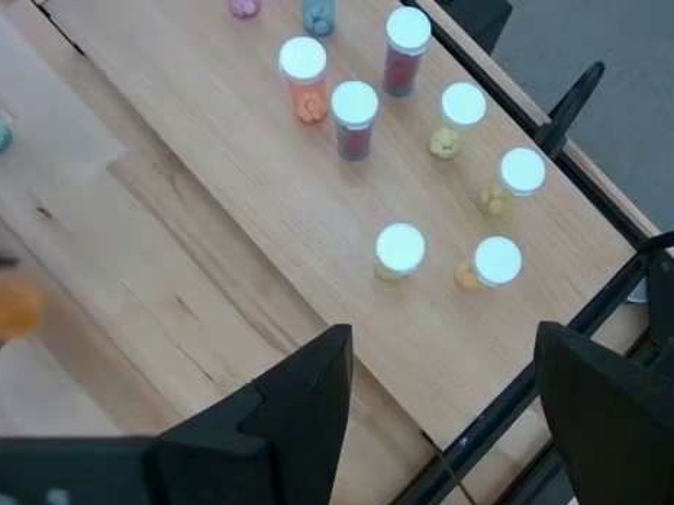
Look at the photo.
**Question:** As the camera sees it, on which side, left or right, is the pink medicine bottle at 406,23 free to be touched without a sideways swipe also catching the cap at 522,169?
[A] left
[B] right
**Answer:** A

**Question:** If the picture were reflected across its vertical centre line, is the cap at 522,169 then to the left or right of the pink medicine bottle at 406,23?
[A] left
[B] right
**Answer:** A

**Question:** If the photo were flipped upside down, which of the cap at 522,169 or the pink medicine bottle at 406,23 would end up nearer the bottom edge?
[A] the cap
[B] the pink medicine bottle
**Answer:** B

